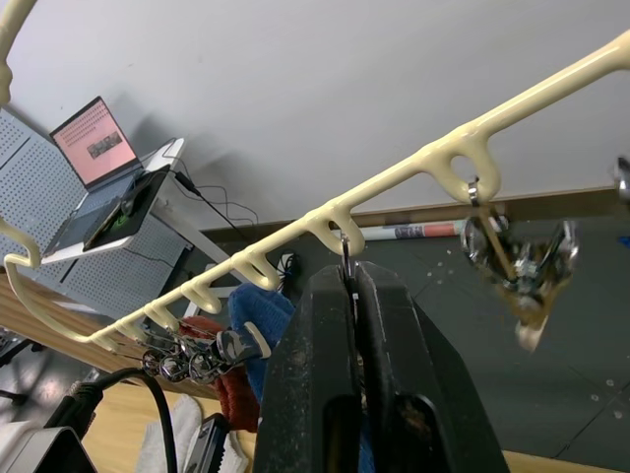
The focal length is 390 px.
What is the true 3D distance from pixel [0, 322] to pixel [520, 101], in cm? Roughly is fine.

52 cm.

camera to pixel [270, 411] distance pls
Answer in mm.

60 mm.

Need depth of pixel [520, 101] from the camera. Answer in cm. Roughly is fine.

9 cm.

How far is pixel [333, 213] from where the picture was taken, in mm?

116 mm.

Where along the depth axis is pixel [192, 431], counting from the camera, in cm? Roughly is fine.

45 cm.

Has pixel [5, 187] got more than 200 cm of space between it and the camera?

No.

